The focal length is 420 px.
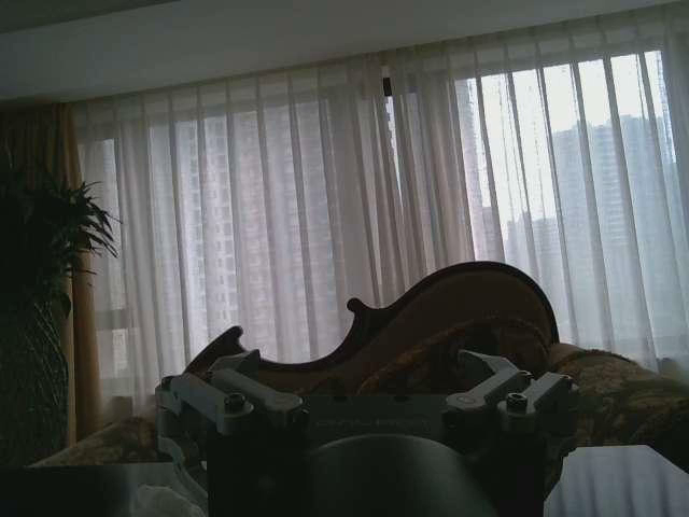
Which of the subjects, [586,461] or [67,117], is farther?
[67,117]

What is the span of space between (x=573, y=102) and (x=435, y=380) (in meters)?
1.82

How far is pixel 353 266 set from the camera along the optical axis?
95.22 inches

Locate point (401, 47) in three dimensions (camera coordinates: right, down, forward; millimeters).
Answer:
(355, -1256, 2456)

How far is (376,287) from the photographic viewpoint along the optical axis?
239.8cm

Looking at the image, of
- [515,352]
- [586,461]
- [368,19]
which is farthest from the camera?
[368,19]

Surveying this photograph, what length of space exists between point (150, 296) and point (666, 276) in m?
2.92

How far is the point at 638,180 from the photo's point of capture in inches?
88.65

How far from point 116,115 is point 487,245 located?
2415 mm

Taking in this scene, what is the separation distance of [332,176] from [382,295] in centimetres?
75.3

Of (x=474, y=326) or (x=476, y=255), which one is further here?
(x=476, y=255)

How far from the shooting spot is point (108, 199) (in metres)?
2.64

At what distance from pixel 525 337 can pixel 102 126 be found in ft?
8.96

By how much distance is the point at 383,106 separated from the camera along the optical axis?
245.2 cm

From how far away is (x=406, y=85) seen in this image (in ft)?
8.03

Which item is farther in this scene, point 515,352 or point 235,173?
point 235,173

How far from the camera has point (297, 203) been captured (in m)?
2.48

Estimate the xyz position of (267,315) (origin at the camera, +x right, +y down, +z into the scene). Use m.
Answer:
(-0.426, 0.310, 2.464)

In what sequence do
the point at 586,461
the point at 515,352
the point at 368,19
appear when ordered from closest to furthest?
1. the point at 586,461
2. the point at 515,352
3. the point at 368,19

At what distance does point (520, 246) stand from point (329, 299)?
43.38 inches

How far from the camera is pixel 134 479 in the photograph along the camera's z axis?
0.57 m

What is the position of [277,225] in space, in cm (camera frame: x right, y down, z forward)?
(-37.2, -21.4, 248.3)

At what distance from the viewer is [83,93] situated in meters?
2.42
